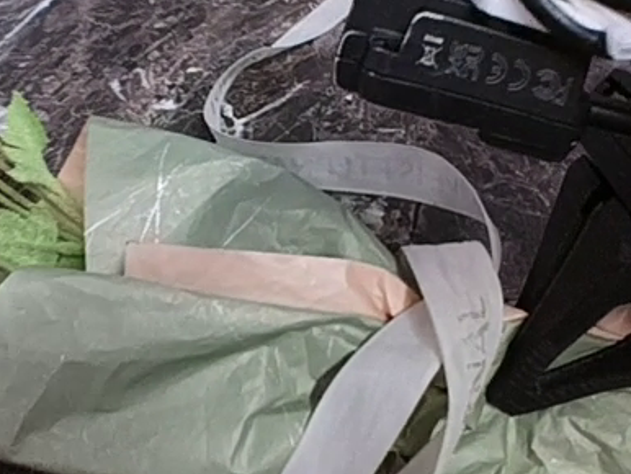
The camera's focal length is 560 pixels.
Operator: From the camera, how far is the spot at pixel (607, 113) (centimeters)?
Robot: That's 11.3 centimeters.
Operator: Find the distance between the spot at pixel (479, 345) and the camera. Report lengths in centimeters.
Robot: The depth is 14.4 centimeters.
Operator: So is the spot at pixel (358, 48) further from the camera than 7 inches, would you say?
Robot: No.
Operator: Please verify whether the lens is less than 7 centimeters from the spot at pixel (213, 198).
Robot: No.
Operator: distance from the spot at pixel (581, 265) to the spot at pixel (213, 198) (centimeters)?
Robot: About 10.8 centimeters apart.
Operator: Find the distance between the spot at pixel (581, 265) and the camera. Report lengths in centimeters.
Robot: The depth is 13.2 centimeters.
